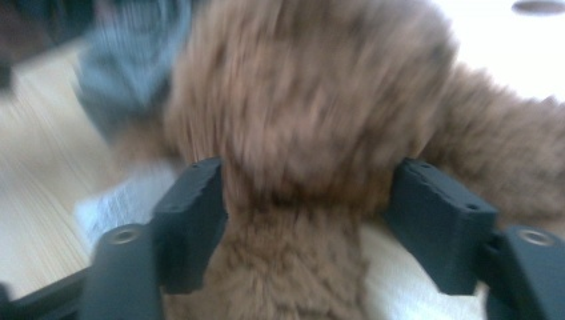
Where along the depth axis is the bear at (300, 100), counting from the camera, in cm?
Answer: Roughly 9.9 cm from the viewpoint.
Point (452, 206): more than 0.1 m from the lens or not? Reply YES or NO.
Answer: NO
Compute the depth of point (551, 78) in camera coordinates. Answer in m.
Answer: The camera is 0.220 m from point (551, 78).
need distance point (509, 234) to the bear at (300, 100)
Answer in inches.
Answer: Around 2.7 in.
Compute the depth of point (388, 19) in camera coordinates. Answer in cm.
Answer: Around 8.8 cm.
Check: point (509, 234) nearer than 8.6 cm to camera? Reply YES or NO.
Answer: YES
